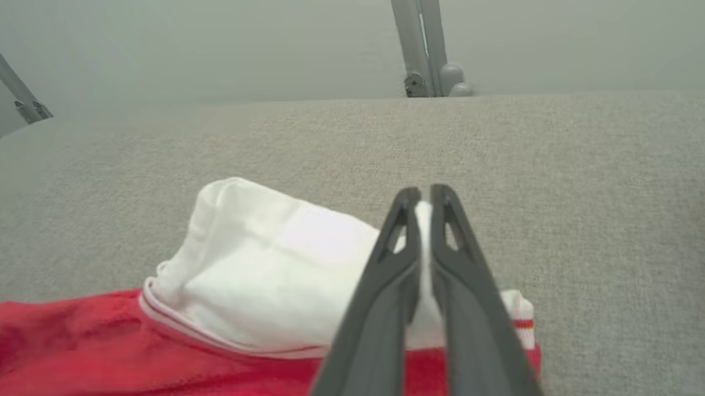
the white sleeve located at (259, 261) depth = 14.0 cm
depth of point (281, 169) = 33.6 cm
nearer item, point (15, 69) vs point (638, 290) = Point (638, 290)
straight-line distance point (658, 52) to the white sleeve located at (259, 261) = 66.1 cm
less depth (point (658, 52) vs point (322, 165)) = Point (322, 165)
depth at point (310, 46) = 73.7 cm
